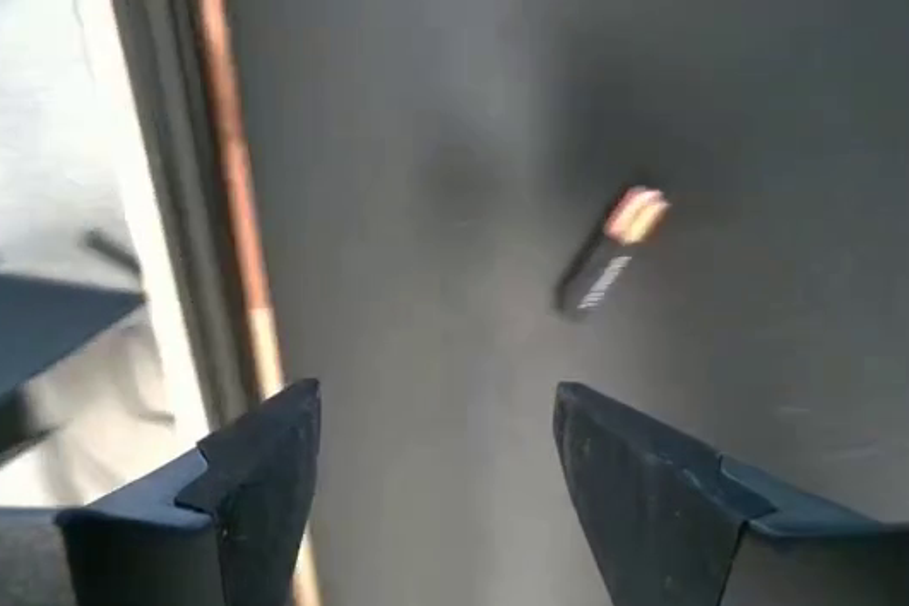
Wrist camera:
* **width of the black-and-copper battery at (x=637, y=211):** 0.014 m
